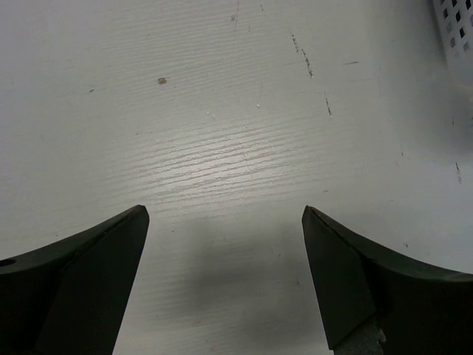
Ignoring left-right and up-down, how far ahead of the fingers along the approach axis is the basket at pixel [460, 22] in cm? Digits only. 11.3
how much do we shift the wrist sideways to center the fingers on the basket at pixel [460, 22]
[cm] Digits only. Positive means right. 14.7
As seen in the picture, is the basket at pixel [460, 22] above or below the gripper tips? above
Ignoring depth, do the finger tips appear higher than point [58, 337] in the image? yes
